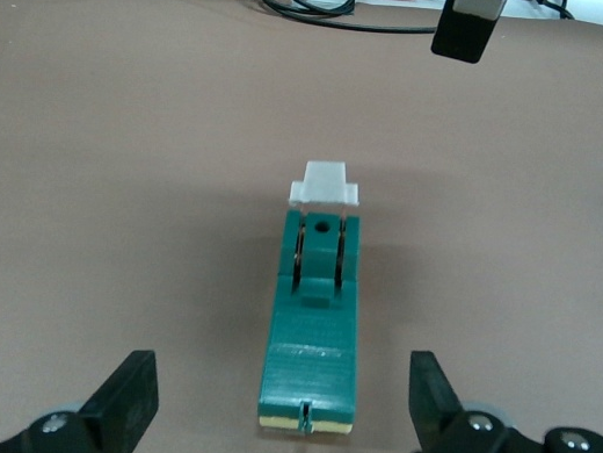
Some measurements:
The surface at (371, 250) and the surface at (342, 206) sit about 5.8 centimetres from each other.
The surface at (594, 127) is at a depth of 39.5 centimetres.
From where the picture was taken, the surface at (312, 38) is about 48.8 centimetres away.
In this image, the depth of the surface at (371, 250) is roughly 29.2 centimetres.
The surface at (208, 368) appears at a camera distance of 23.7 centimetres.
Out of the surface at (283, 148) and the surface at (140, 263), closest to the camera is the surface at (140, 263).
Seen from the camera, the surface at (342, 206) lies at a depth of 24.6 centimetres.
